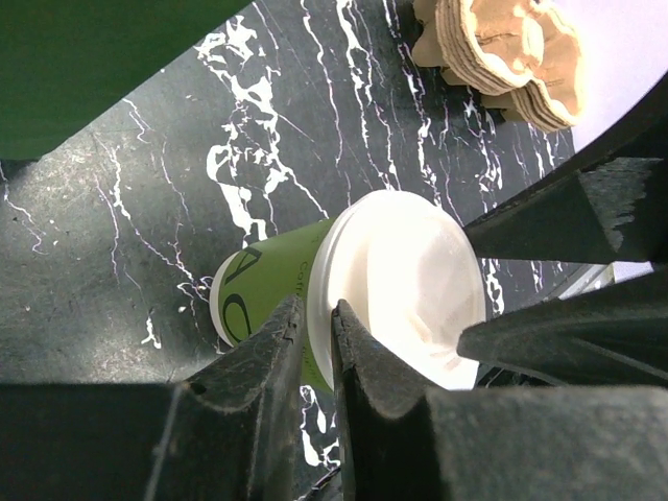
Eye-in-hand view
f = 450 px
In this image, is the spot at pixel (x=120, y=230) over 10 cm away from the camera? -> Yes
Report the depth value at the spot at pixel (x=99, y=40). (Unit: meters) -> About 0.083 m
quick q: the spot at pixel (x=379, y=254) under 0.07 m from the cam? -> No
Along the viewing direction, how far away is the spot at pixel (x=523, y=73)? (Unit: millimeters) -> About 373 mm
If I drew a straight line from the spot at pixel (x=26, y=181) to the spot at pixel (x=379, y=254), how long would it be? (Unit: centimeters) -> About 15.1 cm
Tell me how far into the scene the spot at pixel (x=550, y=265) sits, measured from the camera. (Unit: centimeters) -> About 54.1 cm
